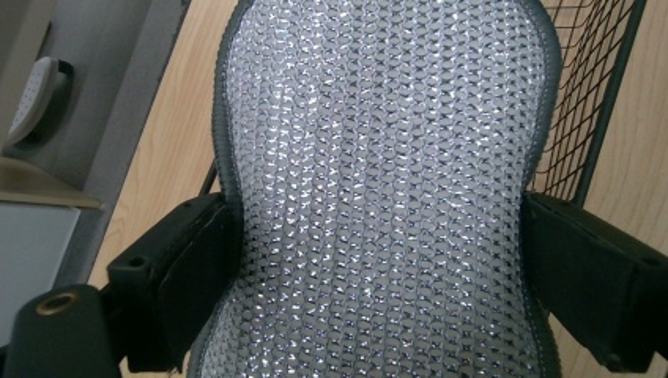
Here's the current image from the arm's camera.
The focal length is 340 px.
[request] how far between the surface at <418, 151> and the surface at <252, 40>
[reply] 5 centimeters.
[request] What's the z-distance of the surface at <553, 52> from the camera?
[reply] 9 centimeters.
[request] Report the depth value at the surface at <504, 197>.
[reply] 8 centimeters.
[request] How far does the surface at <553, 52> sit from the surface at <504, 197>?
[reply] 4 centimeters.
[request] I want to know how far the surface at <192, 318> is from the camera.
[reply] 7 centimeters.
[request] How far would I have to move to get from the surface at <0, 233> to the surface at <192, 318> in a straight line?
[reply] 139 centimeters.
